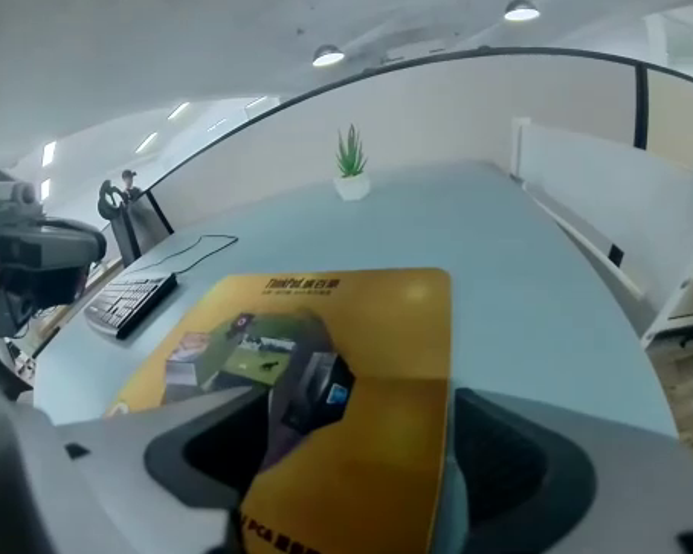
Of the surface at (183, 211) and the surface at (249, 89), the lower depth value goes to the surface at (183, 211).
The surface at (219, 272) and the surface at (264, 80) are 5051 mm apart.
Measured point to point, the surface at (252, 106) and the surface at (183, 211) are 5194 mm apart.
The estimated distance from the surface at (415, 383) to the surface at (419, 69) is 615 mm.
